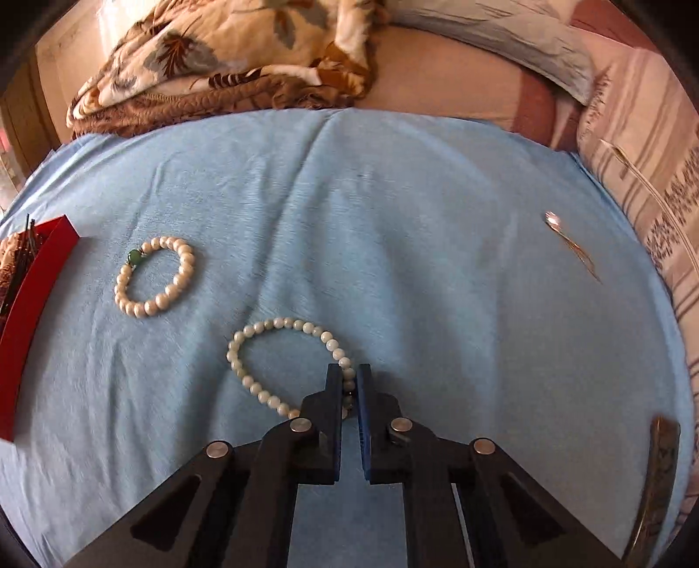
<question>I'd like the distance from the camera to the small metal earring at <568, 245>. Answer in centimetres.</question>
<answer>18.0 cm</answer>
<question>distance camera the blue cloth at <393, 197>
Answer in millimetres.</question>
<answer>196 mm</answer>
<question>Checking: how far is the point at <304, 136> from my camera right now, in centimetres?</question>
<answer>25.3 cm</answer>
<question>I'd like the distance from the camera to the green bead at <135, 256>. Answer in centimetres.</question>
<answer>15.6 cm</answer>
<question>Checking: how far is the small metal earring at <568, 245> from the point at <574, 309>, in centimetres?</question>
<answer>7.7 cm</answer>
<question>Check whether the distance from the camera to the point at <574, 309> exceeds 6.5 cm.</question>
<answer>Yep</answer>
